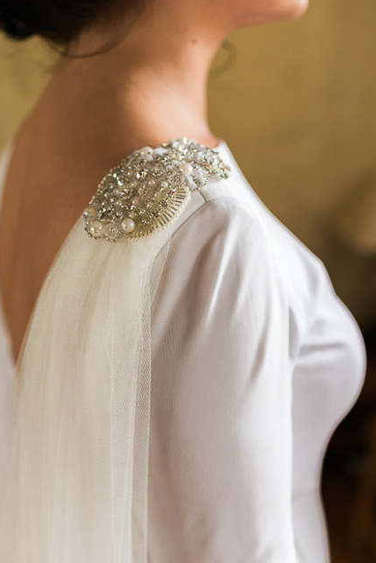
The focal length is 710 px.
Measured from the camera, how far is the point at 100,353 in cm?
57

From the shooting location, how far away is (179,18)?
680mm

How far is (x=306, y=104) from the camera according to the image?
2114 mm

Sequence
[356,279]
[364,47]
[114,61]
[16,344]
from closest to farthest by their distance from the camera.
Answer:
1. [114,61]
2. [16,344]
3. [364,47]
4. [356,279]

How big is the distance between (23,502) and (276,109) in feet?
5.22

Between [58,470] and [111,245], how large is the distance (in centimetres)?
21

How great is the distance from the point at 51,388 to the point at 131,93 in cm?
27

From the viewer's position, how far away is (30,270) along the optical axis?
2.29ft

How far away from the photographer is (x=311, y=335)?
665 mm

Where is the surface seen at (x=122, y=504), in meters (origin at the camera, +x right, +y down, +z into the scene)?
(-0.05, 0.18, 0.57)

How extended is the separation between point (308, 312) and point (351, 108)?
1.68 m

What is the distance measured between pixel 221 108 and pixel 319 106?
1.28 ft

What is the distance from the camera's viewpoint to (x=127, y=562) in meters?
0.58

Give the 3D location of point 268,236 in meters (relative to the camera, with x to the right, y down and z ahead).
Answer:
(0.07, -0.04, 0.60)

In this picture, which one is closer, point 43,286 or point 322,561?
point 43,286

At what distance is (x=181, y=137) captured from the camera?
64cm

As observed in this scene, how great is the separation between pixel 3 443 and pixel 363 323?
1886 mm

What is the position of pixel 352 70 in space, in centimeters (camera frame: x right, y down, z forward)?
(48, -61, 207)

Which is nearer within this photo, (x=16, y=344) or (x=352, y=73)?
(x=16, y=344)

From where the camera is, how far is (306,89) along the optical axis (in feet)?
6.79

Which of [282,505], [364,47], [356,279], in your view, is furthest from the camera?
[356,279]

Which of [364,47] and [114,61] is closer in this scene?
[114,61]

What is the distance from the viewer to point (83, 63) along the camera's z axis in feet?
2.29
